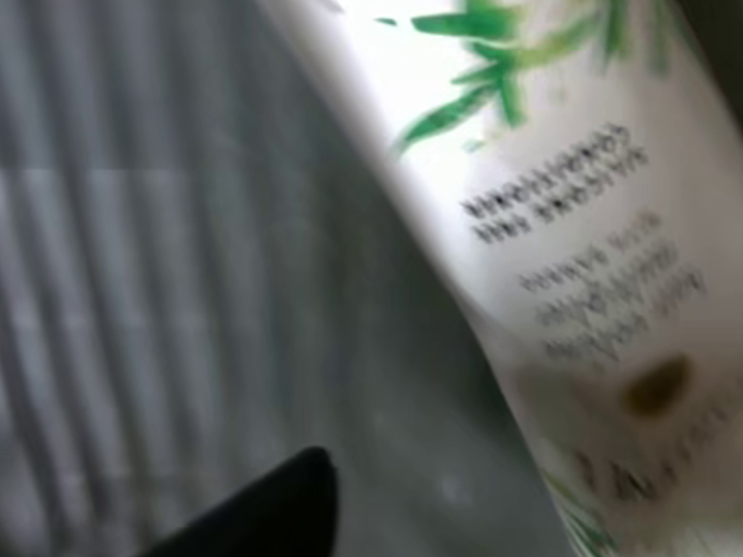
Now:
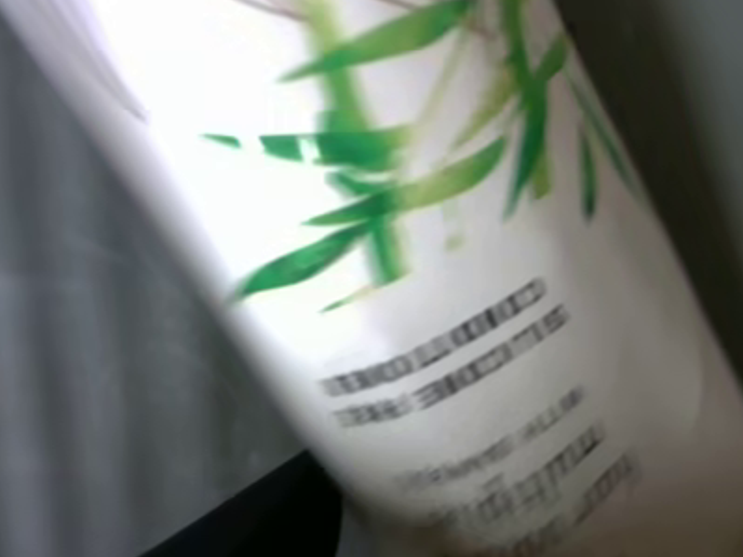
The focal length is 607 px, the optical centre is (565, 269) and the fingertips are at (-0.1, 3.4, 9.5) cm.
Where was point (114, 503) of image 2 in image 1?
[262, 348]
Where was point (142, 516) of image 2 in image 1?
[284, 358]
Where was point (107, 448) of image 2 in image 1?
[253, 304]
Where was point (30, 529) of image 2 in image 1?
[203, 370]
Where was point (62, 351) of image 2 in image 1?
[216, 228]
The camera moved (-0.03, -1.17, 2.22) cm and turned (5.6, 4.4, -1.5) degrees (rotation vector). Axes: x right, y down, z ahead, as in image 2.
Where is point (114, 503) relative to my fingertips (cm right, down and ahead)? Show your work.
Same point in image 1: (262, 348)
Lens distortion: small
Corrected for the turn = (262, 348) rotated by (-5.6, -4.4, 1.5) degrees = (192, 405)
Disparity in y = 405 - 503 = -98 px
Pixels from centre = 405 - 269 = 136 px
Depth = (focal length * move down - pixels from centre * move ahead) / disparity = (607 * (-1.17) - 136 * 2.22) / (-98) = (-710.19 - 301.92) / (-98) = -1012.11 / (-98) = 10.3 cm
Right of the camera ~ -7.8 cm
Down from the camera ~ 4.0 cm
Offset = (right, down, depth) - fingertips = (-7.8, 4.0, 10.3) - (-0.1, 3.4, 9.5) = (-7.7, 0.6, 0.8) cm
Between the fingers? no
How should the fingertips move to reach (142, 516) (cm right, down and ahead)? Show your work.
Same point in image 1: (284, 358)
Lens distortion: small
Corrected for the turn = (284, 358) rotated by (-5.6, -4.4, 1.5) degrees = (216, 416)
Disparity in y = 416 - 516 = -100 px
Pixels from centre = 416 - 269 = 147 px
Depth = (focal length * move down - pixels from centre * move ahead) / disparity = (607 * (-1.17) - 147 * 2.22) / (-100) = (-710.19 - 326.34) / (-100) = -1036.53 / (-100) = 10.4 cm
Right of the camera ~ -7.4 cm
Down from the camera ~ 4.3 cm
Offset = (right, down, depth) - fingertips = (-7.4, 4.3, 10.4) - (-0.1, 3.4, 9.5) = (-7.3, 0.9, 0.9) cm
Between the fingers? no
